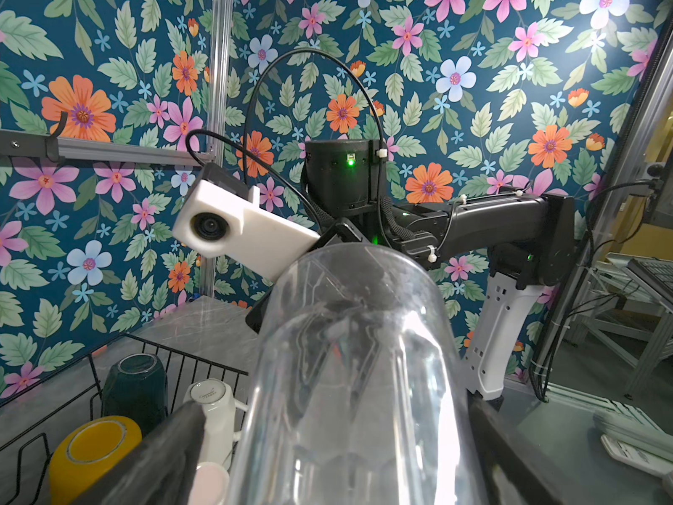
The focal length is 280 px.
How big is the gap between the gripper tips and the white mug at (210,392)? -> 37.4 centimeters
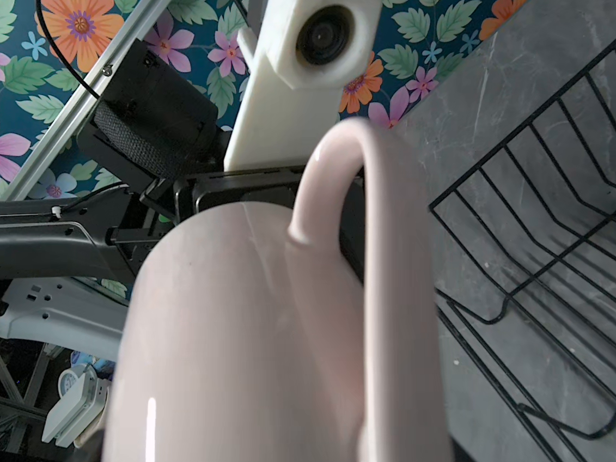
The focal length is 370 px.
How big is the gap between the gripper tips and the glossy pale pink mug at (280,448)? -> 3.7 centimeters
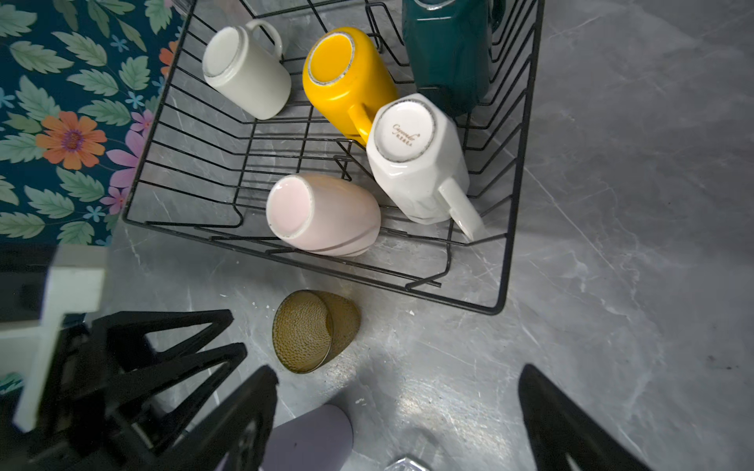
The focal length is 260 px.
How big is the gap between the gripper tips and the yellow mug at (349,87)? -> 22.5 centimeters
